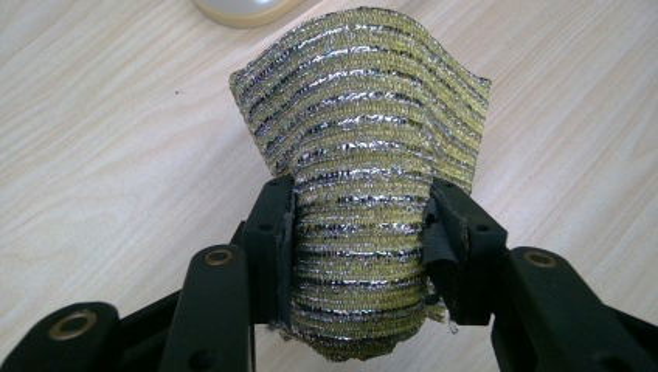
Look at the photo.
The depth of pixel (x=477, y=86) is 11.9 cm.
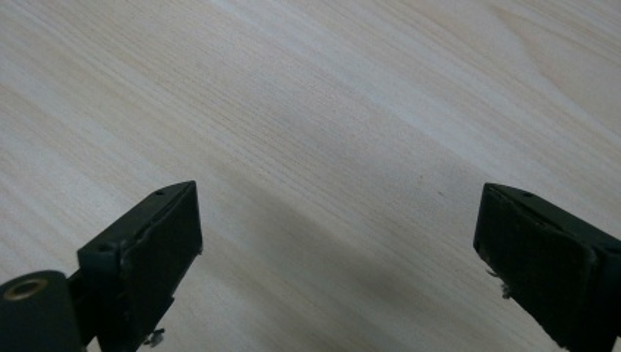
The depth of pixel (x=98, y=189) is 12.9 cm.
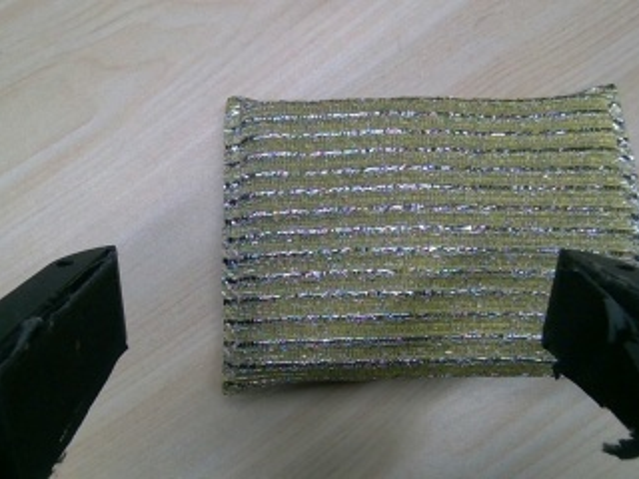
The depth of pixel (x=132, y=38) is 16.1 cm.
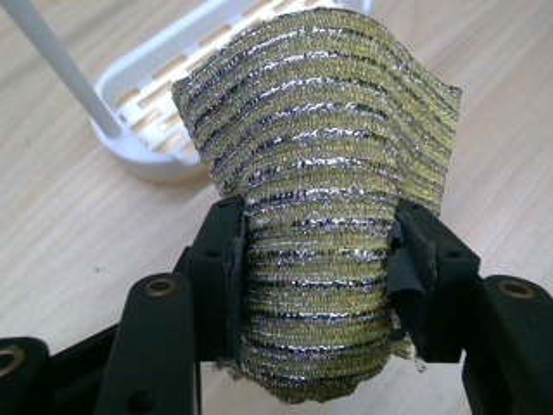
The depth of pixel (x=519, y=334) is 5.7 cm.
